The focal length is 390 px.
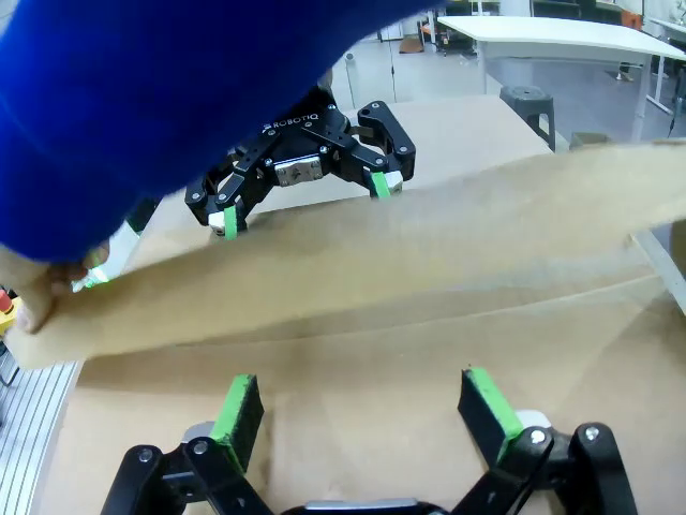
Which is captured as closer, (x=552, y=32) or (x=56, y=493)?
(x=56, y=493)

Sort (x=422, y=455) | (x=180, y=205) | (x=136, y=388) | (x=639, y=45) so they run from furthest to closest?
(x=639, y=45) > (x=180, y=205) > (x=136, y=388) > (x=422, y=455)

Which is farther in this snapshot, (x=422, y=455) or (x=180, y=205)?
(x=180, y=205)

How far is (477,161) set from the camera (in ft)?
1.59

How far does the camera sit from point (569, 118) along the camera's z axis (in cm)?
231.9

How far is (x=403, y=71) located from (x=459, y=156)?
12.598ft

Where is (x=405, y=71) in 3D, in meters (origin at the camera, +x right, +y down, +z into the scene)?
(0.662, -2.077, 3.769)

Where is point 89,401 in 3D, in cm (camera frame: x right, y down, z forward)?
(-24.8, 13.3, 30.5)

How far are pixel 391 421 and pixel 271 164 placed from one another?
0.645 ft

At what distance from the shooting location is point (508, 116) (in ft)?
1.90

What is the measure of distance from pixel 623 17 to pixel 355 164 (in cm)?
581.8

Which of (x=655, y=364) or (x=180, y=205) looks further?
(x=180, y=205)

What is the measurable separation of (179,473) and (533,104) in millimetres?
2231

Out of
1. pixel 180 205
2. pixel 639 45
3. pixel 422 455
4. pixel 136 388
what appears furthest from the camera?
pixel 639 45

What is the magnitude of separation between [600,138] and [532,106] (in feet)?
1.44

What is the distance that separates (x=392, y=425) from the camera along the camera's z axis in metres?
0.25

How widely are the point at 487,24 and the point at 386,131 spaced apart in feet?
4.94

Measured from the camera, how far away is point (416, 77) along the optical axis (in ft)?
11.62

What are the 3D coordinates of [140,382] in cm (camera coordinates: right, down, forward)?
(-18.8, 10.8, 31.4)

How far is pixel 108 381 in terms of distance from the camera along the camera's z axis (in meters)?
0.32

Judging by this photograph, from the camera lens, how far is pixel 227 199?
0.24 meters

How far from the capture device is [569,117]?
2333mm

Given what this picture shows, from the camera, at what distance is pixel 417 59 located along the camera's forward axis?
13.425 ft
